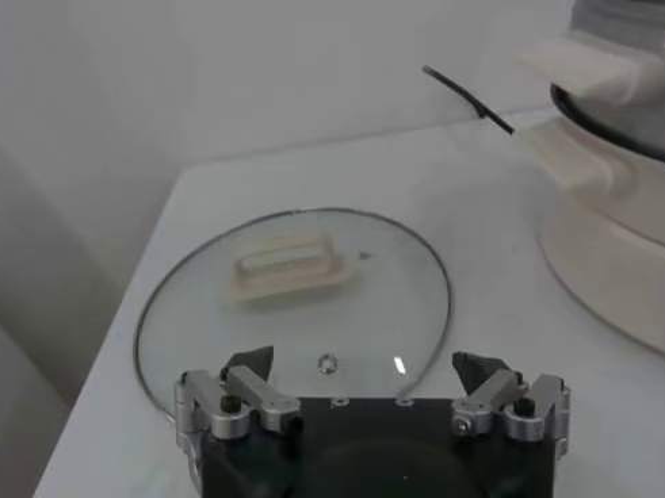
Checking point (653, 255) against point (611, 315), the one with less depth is point (653, 255).
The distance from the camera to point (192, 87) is 594 millimetres.
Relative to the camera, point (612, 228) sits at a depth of 294 millimetres.
